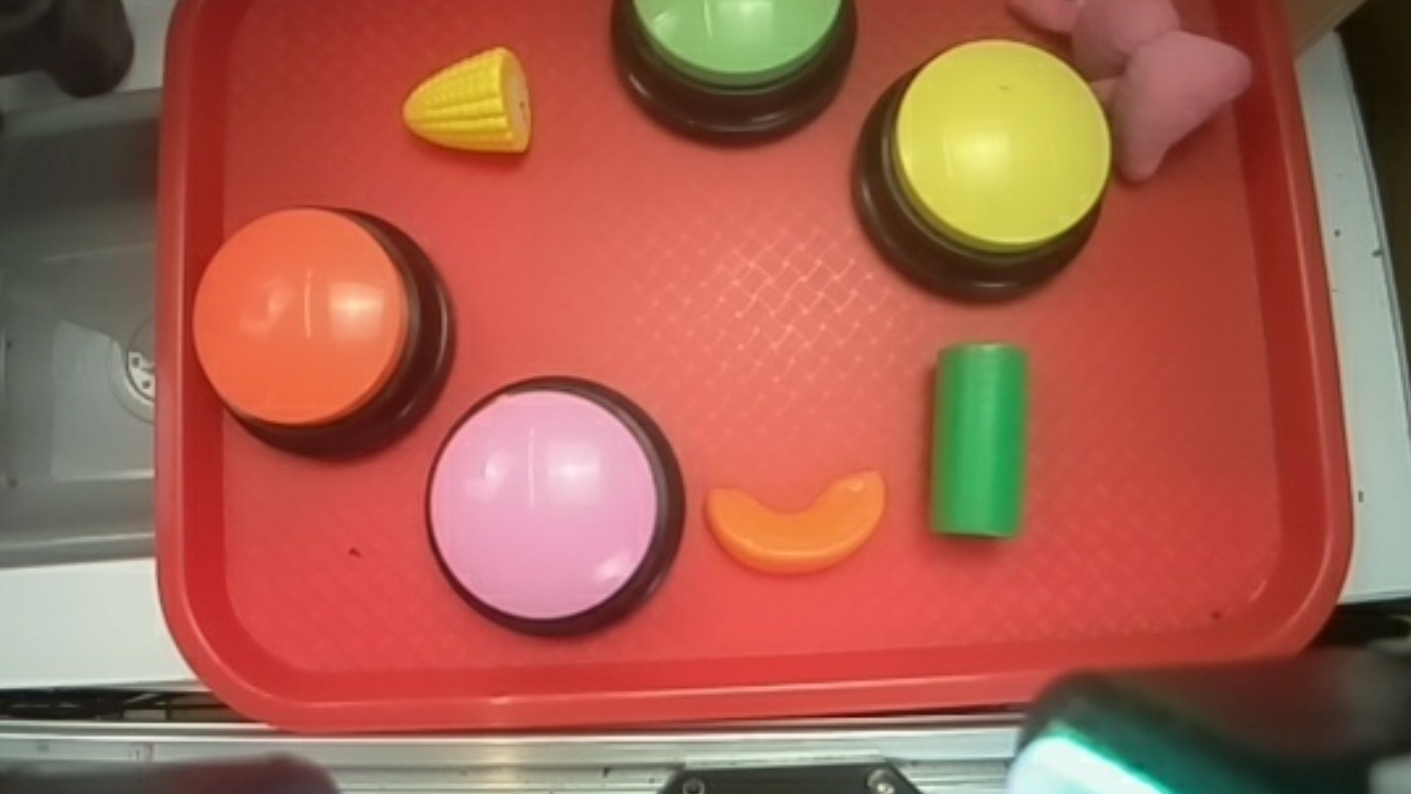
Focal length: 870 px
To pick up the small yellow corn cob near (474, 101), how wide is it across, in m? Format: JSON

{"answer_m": 0.030}

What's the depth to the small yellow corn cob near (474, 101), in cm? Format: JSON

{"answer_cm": 28.8}

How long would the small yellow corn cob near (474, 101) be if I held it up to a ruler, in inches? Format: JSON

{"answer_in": 1.7}

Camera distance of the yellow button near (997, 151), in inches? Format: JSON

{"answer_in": 10.5}

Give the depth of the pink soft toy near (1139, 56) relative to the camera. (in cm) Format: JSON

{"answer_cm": 28.1}

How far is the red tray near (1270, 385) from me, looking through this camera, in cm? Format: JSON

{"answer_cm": 29.7}

